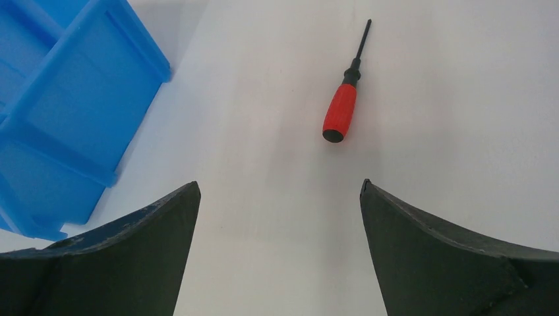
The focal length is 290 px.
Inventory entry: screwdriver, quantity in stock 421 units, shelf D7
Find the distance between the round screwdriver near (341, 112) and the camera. About 24.9cm.
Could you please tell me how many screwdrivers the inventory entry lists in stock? The inventory entry lists 421 units in stock.
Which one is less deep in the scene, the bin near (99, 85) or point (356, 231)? Point (356, 231) is nearer.
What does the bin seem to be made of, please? It seems to be made of plastic.
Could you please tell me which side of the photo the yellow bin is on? The bin is actually blue, and it is on the left side of the photo.
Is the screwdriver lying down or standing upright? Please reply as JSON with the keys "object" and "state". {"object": "screwdriver", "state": "lying down"}
